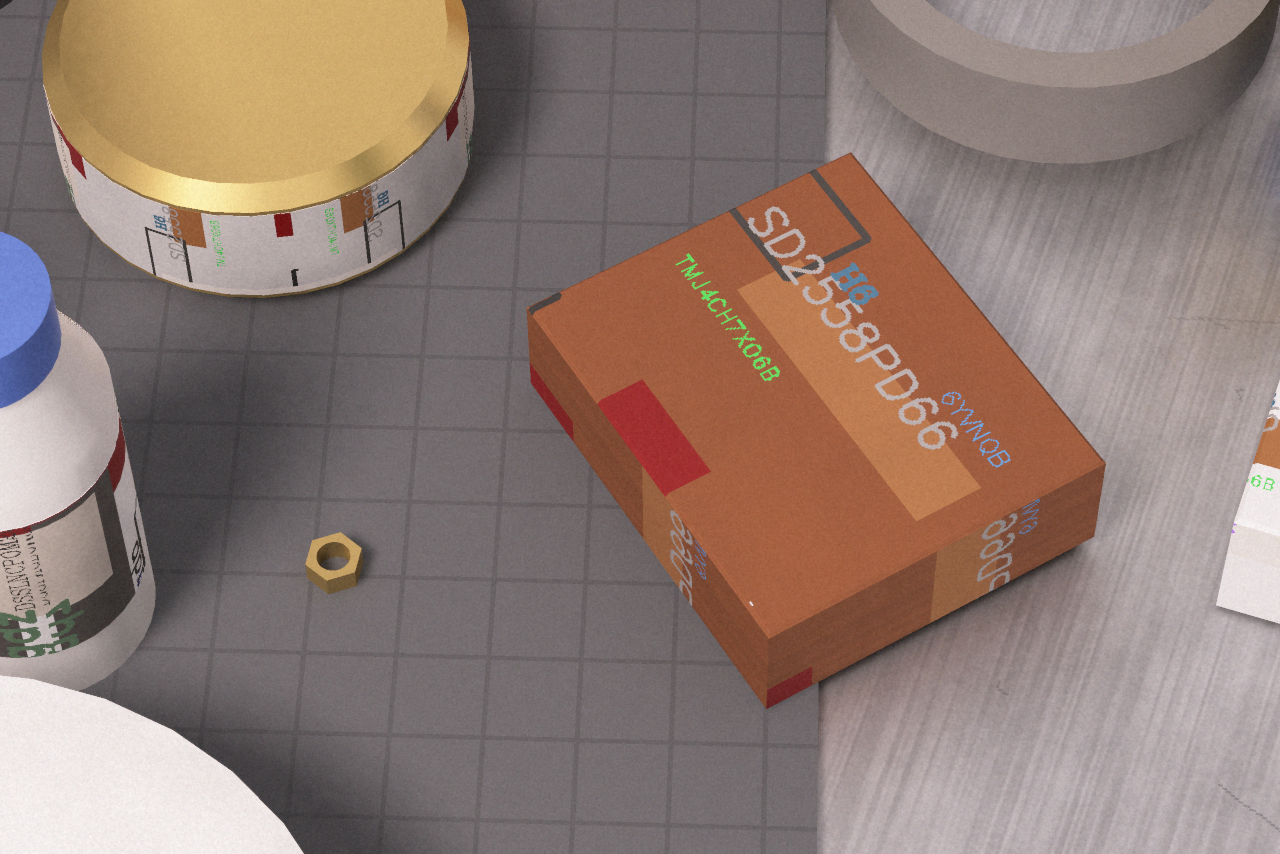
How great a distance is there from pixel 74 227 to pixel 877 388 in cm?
17.2

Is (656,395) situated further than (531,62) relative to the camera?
No

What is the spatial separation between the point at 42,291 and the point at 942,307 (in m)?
0.178

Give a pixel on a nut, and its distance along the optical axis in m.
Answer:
(330, 550), 0.711 m

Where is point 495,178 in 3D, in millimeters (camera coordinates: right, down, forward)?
(-30, -51, 766)

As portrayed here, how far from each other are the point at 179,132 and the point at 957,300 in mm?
154

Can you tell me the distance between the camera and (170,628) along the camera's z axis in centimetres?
70.4

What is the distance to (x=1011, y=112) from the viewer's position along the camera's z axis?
759 millimetres

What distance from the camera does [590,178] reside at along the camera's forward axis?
76.5 centimetres

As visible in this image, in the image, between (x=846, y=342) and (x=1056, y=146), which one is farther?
(x=1056, y=146)

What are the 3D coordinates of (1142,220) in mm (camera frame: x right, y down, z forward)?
(102, -42, 761)

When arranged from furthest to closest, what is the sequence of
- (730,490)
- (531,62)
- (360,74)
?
(531,62), (360,74), (730,490)

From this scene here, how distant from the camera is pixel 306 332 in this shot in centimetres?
74.3

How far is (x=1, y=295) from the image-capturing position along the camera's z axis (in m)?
0.630

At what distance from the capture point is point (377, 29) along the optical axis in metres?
0.743

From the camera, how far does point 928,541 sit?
682 millimetres

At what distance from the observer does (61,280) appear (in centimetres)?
75.2

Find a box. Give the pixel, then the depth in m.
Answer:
[812, 426], 0.697 m

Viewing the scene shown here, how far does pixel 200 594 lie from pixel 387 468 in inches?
1.76
